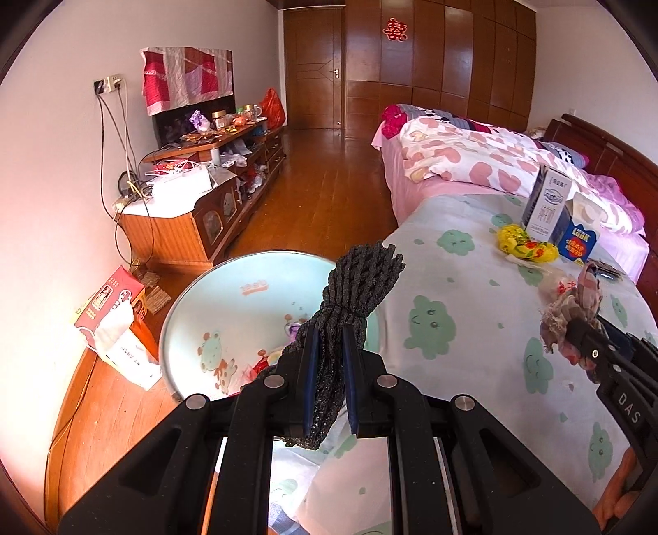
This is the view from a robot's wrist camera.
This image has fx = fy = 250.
Input: Using depth, how far is pixel 368,185 from pixel 240,159?
Output: 3.5 ft
Input: Using depth, how far is pixel 425,110 from pixel 311,382?
Output: 7.3 ft
Input: Using depth, how far is pixel 311,120 from pixel 174,330?
Output: 13.0 ft
Input: Taking pixel 311,382 as the closer one, how much farther is pixel 425,110?
Output: 5.2 ft
